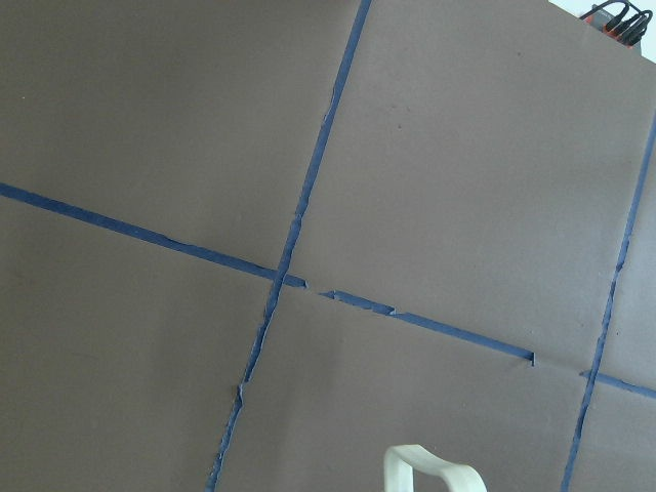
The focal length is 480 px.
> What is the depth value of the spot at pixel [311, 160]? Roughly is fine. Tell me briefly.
Roughly 18 inches from the viewpoint.
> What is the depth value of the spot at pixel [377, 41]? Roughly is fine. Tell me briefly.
Roughly 19 inches from the viewpoint.
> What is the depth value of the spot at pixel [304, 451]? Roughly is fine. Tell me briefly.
Roughly 18 inches from the viewpoint.
